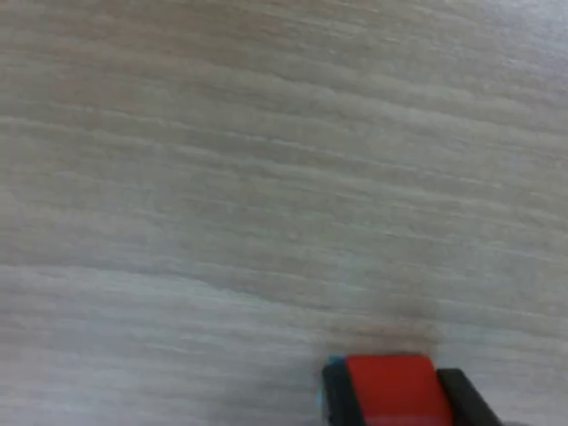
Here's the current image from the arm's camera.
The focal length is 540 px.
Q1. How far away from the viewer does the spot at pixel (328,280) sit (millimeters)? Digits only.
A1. 157

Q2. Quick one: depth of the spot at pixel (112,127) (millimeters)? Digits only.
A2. 138

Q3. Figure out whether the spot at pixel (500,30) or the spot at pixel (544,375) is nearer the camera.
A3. spot at pixel (500,30)

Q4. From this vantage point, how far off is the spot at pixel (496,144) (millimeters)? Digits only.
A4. 144

